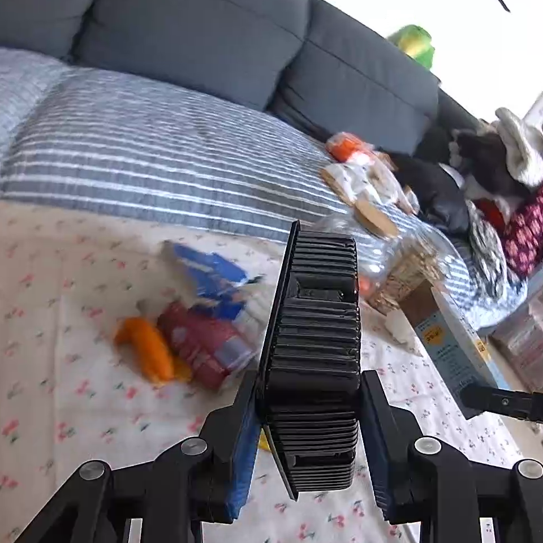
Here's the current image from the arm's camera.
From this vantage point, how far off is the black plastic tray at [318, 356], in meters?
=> Maybe 0.109 meters.
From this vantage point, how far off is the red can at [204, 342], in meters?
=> Maybe 0.283 meters.
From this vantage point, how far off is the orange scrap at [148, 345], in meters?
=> Maybe 0.269 meters.
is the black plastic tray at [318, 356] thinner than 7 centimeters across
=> Yep
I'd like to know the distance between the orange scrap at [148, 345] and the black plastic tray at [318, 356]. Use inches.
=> roughly 8.5 inches
